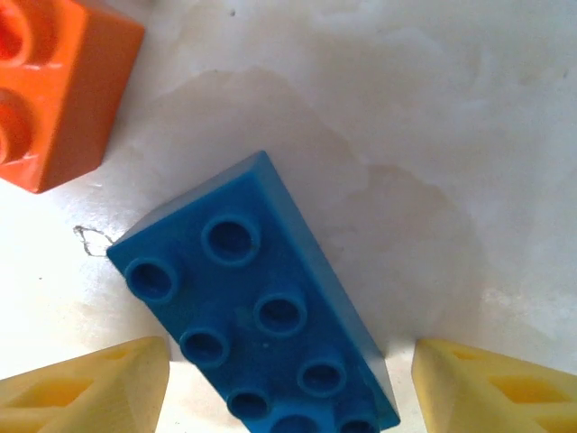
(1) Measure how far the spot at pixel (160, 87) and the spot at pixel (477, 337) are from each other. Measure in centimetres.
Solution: ~9.4 centimetres
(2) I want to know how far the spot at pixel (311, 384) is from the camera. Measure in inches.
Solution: I'd estimate 2.8 inches.
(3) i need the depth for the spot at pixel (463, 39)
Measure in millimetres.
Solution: Approximately 64 millimetres.
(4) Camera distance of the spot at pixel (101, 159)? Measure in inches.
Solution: It's 3.0 inches away.
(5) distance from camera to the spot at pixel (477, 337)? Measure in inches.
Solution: The spot at pixel (477, 337) sits about 3.5 inches away.
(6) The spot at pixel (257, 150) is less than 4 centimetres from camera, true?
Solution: Nope.
